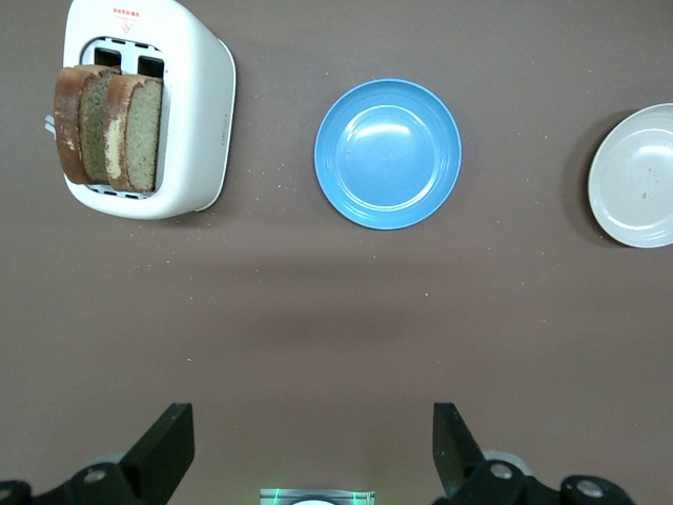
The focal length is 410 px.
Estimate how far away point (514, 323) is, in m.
0.633
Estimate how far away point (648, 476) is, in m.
0.700
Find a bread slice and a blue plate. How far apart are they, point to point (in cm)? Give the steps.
Bread slice: at (134, 95), depth ≈ 34.3 cm
Blue plate: at (389, 153), depth ≈ 56.5 cm
Difference in the image plane ≈ 24.4 cm
Depth difference = 56.5 - 34.3 = 22.2 cm
Straight-line distance = √(difference in the image plane² + depth difference²) = √(24.4² + 22.2²) = 33.0 cm
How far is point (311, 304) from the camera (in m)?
0.619
